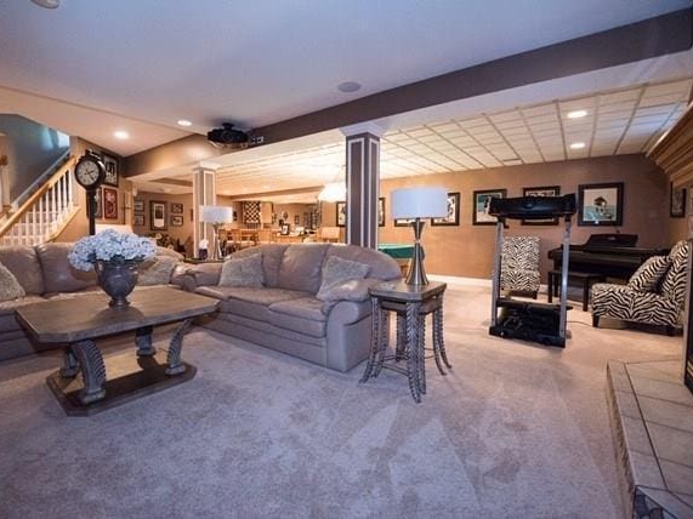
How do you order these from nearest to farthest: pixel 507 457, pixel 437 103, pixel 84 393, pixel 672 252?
pixel 507 457
pixel 84 393
pixel 437 103
pixel 672 252

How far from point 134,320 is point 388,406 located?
5.44 feet

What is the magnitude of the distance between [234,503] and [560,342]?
3181mm

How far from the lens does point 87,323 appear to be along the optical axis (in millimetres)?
1960

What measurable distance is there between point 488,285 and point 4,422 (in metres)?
6.99

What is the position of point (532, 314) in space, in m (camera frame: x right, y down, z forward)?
(1.98, 0.59, 3.68)

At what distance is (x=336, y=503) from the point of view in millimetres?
1358

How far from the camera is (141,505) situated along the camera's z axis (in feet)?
4.32

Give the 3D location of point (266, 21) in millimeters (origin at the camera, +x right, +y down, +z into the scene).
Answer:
(-528, -1562, 2206)

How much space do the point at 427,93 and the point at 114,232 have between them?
2824 millimetres

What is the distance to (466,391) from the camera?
92.6 inches

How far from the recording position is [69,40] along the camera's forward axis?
241cm

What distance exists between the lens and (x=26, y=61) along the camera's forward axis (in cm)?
270

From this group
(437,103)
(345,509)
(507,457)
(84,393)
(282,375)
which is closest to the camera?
(345,509)

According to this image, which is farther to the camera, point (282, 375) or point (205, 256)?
point (205, 256)

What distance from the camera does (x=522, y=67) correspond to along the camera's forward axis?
2.66 m

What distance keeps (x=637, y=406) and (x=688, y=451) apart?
38cm

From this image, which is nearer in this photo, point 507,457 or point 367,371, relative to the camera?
point 507,457

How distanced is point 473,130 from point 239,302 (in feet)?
11.6

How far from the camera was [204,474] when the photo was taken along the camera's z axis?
1.50 metres

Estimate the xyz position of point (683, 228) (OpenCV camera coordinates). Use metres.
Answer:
(4.70, -0.43, 4.85)

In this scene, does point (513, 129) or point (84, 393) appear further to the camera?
point (513, 129)

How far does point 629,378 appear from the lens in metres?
2.05
